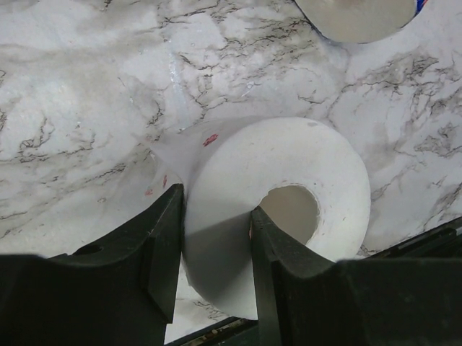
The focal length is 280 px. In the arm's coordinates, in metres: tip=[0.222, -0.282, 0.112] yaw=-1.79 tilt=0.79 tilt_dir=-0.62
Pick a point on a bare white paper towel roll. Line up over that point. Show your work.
Bare white paper towel roll: at (291, 166)
Where the gripper would land: (220, 212)
Gap right in the image ≈ 0.029 m
Gap up in the image ≈ 0.025 m
Image right, in the arm's axes = (cos(yaw), sin(yaw)) = (cos(-1.79), sin(-1.79)) = (-0.217, -0.976)
Image up, in the arm's axes = (-sin(yaw), cos(yaw)) = (0.976, -0.217)
Move = gap right × image right + gap up × image up = 0.029 × (-0.217, -0.976) + 0.025 × (0.976, -0.217) = (0.018, -0.034) m
New position = tip + move = (0.222, -0.282) + (0.018, -0.034) = (0.240, -0.316) m
Distance to move = √(0.018² + (-0.034)²) = 0.038 m
Already lined up (within 0.02 m)? 0.038 ≥ 0.02, so no
